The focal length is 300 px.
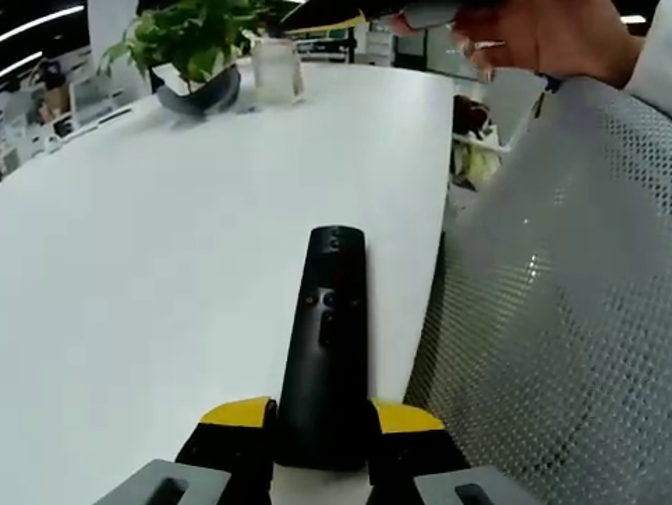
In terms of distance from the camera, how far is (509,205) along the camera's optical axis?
0.162 meters

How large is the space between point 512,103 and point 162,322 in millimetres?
1320

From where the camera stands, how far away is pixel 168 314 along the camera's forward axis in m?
0.161

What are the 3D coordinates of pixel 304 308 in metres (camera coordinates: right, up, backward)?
(-0.014, -0.026, -0.133)

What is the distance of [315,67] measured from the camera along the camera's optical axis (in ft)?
3.592

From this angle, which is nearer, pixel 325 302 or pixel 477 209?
pixel 325 302

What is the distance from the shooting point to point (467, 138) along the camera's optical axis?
35.86 inches

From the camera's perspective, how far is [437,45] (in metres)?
4.126

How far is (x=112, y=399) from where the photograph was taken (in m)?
0.112

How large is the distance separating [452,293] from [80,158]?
67.1 centimetres

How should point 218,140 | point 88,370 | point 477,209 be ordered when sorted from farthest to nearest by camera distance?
point 218,140 > point 477,209 > point 88,370

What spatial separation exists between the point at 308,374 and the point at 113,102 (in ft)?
8.913

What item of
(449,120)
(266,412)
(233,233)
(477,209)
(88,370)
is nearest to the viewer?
(266,412)

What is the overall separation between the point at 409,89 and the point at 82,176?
2.673 feet

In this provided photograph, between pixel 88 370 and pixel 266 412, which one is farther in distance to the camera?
pixel 88 370

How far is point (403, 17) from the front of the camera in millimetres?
138

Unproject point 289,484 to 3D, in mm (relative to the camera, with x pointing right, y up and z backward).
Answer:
(-19, -100, -97)

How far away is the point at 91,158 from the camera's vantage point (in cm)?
39.3

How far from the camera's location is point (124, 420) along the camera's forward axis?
105mm

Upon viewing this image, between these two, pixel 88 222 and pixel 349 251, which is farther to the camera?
pixel 88 222

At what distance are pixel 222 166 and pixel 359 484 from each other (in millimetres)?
329

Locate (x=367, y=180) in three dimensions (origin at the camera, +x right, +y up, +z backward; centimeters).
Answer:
(3.2, 7.2, -29.2)

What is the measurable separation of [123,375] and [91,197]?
28.4 cm
